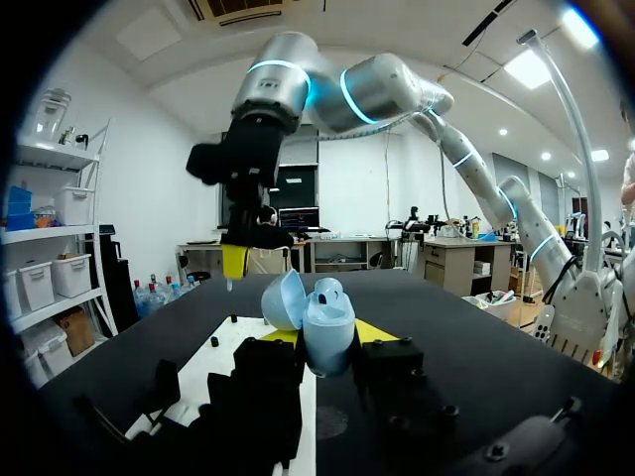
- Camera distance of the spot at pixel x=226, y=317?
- 335 millimeters
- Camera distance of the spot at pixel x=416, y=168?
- 2758 millimeters
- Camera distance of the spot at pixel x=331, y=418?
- 136 millimeters
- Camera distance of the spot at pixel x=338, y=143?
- 2850 millimeters
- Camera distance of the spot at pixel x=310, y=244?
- 2463 millimeters
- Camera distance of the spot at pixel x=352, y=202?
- 2861 millimeters
